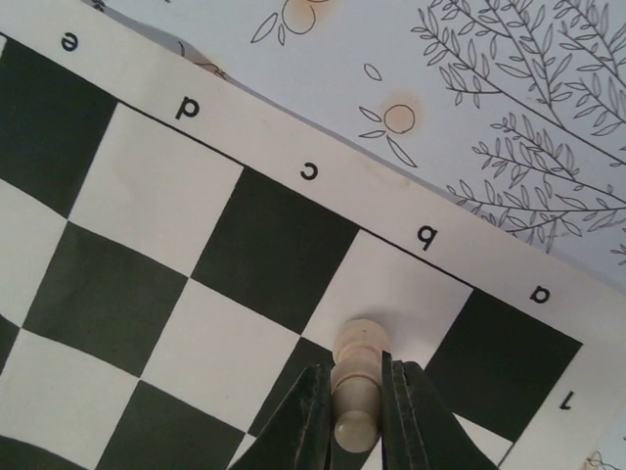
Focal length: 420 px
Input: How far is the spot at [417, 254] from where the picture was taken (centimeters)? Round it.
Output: ~12 cm
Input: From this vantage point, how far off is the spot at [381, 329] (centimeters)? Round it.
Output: ~12 cm
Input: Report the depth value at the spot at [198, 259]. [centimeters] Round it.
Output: ~13 cm
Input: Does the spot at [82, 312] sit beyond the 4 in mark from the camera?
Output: yes
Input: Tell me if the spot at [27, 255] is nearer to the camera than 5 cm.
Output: no
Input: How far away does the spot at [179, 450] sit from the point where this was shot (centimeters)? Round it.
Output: ~14 cm
